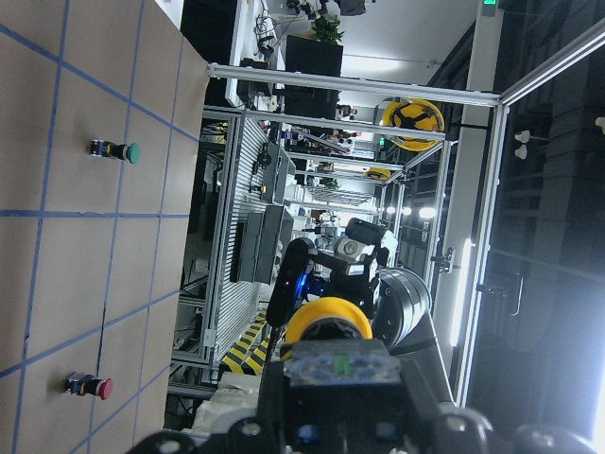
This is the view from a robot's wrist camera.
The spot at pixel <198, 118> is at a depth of one hundred thirty-seven centimetres.
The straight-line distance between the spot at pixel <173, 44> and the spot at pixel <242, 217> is one hundred seventeen centimetres.
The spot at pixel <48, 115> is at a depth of sixty-eight centimetres.
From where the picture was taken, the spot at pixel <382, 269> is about thirty-five centimetres away.
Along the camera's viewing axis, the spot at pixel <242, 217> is two hundred twenty-one centimetres out.
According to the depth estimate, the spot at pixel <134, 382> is one hundred fifteen centimetres from the camera.
